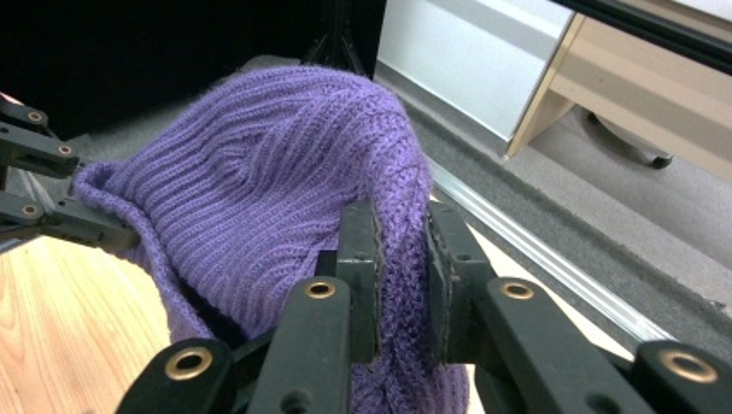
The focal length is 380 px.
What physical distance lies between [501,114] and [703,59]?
2.470 feet

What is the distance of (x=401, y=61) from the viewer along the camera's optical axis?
167.3cm

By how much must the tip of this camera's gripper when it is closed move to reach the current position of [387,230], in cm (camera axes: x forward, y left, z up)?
(-1.8, 0.3, 0.1)

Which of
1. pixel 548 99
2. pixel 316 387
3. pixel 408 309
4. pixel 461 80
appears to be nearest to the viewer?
pixel 316 387

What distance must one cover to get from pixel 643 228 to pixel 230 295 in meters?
1.555

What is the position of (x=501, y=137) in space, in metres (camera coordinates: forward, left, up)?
(1.466, -0.533, 0.272)

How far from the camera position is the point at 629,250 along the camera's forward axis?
1.240 m

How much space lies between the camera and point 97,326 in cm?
37.7

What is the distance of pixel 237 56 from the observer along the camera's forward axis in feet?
5.037

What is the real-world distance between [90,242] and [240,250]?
0.308 ft

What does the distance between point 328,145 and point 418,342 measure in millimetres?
78

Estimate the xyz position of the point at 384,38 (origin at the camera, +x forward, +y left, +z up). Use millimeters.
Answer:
(1680, -84, 754)

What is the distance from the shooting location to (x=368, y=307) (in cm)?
7.7

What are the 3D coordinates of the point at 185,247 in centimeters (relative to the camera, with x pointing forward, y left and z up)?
(16.3, 7.8, -1.8)

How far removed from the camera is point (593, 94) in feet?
3.855

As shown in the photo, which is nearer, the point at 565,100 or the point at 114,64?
the point at 114,64

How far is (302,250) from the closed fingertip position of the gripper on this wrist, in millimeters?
40

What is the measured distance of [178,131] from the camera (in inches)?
6.86

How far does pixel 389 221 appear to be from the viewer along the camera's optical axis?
0.096 m

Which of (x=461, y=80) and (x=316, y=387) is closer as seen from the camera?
(x=316, y=387)

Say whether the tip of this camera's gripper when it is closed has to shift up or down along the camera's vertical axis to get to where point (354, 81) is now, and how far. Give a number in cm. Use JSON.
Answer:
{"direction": "up", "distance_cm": 5.6}

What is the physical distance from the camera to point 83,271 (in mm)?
413

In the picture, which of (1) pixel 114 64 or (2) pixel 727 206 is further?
(2) pixel 727 206

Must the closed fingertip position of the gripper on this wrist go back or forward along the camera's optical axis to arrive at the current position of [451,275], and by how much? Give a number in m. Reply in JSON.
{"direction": "back", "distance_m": 0.036}

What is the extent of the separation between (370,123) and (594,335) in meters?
0.426

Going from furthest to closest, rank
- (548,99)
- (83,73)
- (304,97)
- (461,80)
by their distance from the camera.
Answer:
(461,80)
(548,99)
(83,73)
(304,97)

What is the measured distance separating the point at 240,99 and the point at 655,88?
1.278 m
